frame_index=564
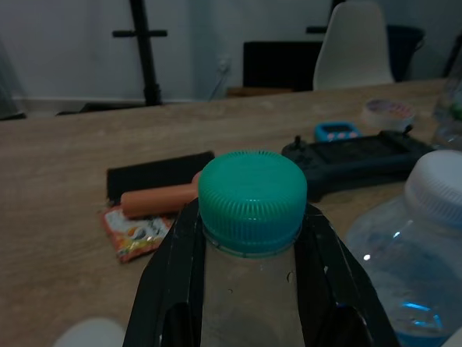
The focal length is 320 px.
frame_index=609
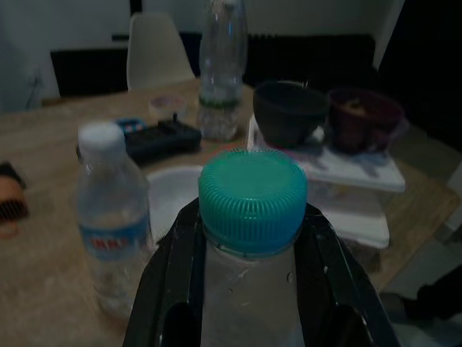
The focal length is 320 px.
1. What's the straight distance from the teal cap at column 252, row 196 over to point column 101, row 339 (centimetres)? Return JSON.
{"value_cm": 30.2}
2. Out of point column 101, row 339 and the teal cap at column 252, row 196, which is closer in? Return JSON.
{"value": "teal cap at column 252, row 196"}
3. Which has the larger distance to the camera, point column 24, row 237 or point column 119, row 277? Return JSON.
{"value": "point column 24, row 237"}
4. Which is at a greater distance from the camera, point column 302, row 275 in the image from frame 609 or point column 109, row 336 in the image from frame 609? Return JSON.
{"value": "point column 109, row 336 in the image from frame 609"}
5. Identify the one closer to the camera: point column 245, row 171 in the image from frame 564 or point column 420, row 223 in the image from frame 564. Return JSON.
{"value": "point column 245, row 171 in the image from frame 564"}
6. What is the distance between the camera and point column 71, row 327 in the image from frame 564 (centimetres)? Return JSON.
{"value_cm": 27.3}
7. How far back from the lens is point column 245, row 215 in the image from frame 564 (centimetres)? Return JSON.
{"value_cm": 7.1}
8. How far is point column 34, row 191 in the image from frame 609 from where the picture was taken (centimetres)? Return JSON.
{"value_cm": 45.2}
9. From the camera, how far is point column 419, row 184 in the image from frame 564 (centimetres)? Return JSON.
{"value_cm": 11.4}
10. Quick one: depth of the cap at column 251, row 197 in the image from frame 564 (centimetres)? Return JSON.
{"value_cm": 7.3}
